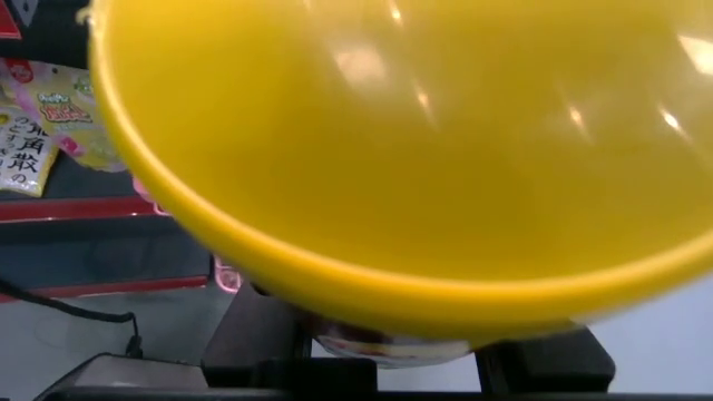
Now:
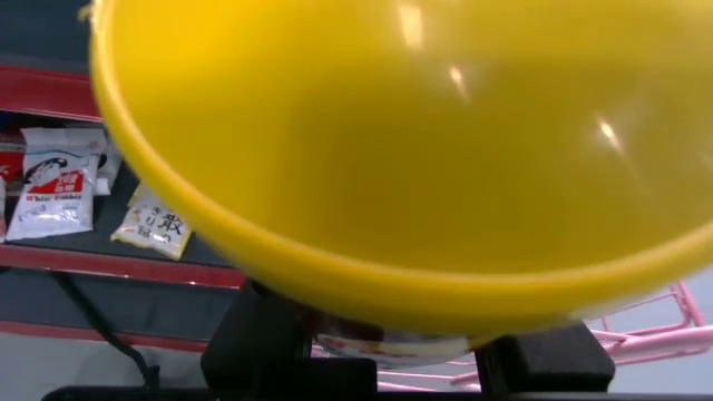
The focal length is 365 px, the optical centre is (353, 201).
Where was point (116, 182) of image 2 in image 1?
out of view
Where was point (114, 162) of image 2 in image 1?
out of view
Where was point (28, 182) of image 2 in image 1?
out of view
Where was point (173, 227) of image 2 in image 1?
[26, 166]
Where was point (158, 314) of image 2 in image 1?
[60, 264]
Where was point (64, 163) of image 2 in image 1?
out of view
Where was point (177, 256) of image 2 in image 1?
[38, 193]
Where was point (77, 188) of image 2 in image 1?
out of view
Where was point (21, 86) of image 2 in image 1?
out of view
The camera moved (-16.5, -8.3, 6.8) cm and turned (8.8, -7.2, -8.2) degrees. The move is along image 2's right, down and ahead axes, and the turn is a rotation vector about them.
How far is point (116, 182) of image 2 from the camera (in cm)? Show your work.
In image 1: out of view, so can't triangulate
Depth by eye ≈ 71.9 cm
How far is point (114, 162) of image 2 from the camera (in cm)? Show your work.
In image 1: out of view, so can't triangulate
Depth by eye ≈ 72.3 cm
